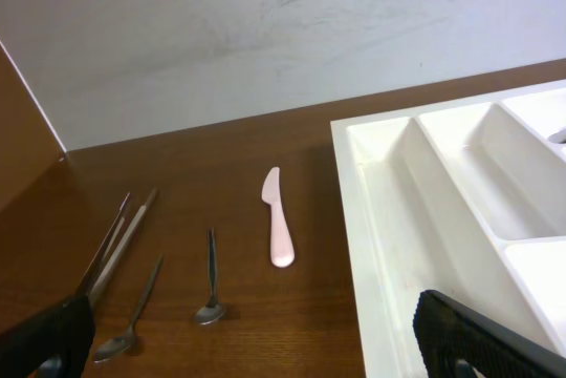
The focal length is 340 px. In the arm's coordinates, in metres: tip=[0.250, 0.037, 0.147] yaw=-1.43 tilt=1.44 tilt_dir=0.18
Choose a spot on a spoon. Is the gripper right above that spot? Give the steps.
Spoon: pixel (122, 342)
Where the gripper would land: below the picture
Gap right in the picture ≈ -0.154 m
Gap up in the picture ≈ 0.103 m
Picture right, in the arm's axes = (cos(yaw), sin(yaw)) = (cos(-1.43), sin(-1.43)) = (0.140, -0.990)
Picture up, in the arm's axes = (-sin(yaw), cos(yaw)) = (0.990, 0.140)
Move = gap right · picture right + gap up · picture up = -0.154 · (0.140, -0.990) + 0.103 · (0.990, 0.140) = (0.080, 0.167) m
Target = tip + move = (0.250, 0.037) + (0.080, 0.167) = (0.330, 0.204) m
Length of the move = √(0.080² + 0.167²) = 0.185 m
Lined up (within 0.02 m)? 0.185 ≥ 0.02, so no
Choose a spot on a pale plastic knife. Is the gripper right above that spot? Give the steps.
Pale plastic knife: pixel (282, 253)
Where the gripper would land: below the picture
Gap right in the picture ≈ -0.011 m
Gap up in the picture ≈ 0.169 m
Picture right, in the arm's axes = (cos(yaw), sin(yaw)) = (cos(-1.43), sin(-1.43)) = (0.140, -0.990)
Picture up, in the arm's axes = (-sin(yaw), cos(yaw)) = (0.990, 0.140)
Move = gap right · picture right + gap up · picture up = -0.011 · (0.140, -0.990) + 0.169 · (0.990, 0.140) = (0.166, 0.035) m
Target = tip + move = (0.250, 0.037) + (0.166, 0.035) = (0.416, 0.072) m
Length of the move = √(0.166² + 0.035²) = 0.170 m
Lined up (within 0.02 m)? 0.170 ≥ 0.02, so no
